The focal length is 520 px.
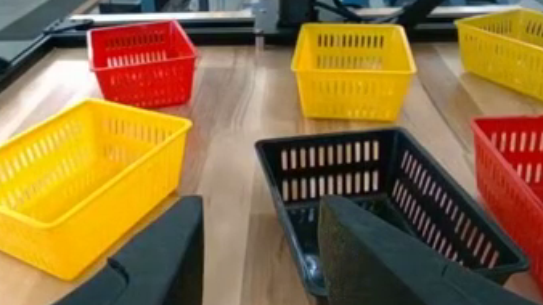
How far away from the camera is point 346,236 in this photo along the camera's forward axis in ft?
0.298

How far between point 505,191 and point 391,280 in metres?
0.312

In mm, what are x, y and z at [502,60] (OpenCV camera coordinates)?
(252, -102, 594)

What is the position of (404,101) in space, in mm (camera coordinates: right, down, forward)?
(142, -55, 579)

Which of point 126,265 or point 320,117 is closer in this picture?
point 126,265

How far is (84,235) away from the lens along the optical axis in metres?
0.326

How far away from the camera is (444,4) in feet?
2.751

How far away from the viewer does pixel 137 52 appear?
2.197 ft

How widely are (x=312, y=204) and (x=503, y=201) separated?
0.426ft

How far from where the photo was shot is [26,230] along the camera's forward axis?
0.308 meters

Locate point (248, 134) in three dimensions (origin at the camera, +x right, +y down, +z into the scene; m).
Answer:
(-0.024, -0.018, 0.512)

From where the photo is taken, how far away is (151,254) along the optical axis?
0.076 m

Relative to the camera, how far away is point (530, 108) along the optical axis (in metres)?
0.557

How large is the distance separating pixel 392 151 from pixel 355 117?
14.2cm

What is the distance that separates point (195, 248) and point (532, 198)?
0.284 m

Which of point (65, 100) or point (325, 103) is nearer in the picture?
point (325, 103)

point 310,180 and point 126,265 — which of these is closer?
point 126,265

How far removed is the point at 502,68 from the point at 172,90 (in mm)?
366

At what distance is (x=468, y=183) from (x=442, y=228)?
0.360 ft

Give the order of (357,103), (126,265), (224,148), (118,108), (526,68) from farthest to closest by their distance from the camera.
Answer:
(526,68) > (357,103) > (224,148) > (118,108) > (126,265)

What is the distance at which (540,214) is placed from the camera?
305 mm

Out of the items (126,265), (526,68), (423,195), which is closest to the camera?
(126,265)

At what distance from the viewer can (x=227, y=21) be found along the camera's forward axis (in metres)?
0.812
